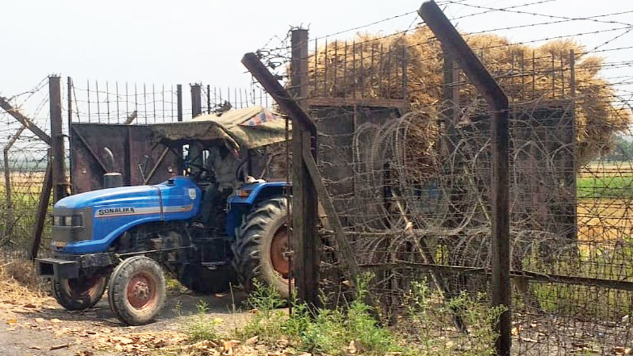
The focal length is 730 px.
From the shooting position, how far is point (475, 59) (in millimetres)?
5410

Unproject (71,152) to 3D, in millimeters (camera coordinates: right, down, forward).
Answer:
(-3585, -379, 10688)

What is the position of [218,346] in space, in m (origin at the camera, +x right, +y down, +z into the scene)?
(-0.85, 1.46, 6.33)

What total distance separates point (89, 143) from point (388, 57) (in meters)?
4.97

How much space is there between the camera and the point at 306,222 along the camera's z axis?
22.2 ft

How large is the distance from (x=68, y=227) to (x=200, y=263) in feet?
5.91

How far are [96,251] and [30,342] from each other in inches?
63.5

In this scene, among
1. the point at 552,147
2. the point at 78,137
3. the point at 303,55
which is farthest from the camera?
the point at 78,137

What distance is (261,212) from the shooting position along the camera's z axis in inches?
369

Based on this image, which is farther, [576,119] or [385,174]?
[576,119]

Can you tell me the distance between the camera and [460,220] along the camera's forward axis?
7.63 metres

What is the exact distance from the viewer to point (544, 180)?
7.43 meters

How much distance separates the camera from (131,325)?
8.44 m

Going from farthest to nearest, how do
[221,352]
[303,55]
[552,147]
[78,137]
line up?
[78,137]
[552,147]
[303,55]
[221,352]

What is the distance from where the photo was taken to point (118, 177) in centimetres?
1027

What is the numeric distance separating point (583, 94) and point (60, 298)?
23.2ft

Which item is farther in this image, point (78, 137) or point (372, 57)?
point (78, 137)

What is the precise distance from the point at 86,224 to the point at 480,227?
4804 millimetres

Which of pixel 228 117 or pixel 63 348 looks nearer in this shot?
pixel 63 348

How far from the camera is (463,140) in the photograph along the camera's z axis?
6531 millimetres

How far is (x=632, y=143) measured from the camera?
270 inches

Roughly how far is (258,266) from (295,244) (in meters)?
2.43

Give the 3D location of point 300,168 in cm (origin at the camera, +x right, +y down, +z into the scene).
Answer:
(-14, -9, 675)
